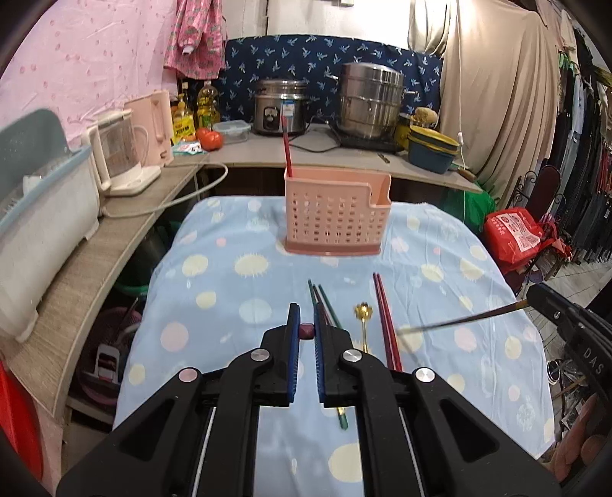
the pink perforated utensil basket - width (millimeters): 178
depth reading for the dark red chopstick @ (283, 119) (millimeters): 388
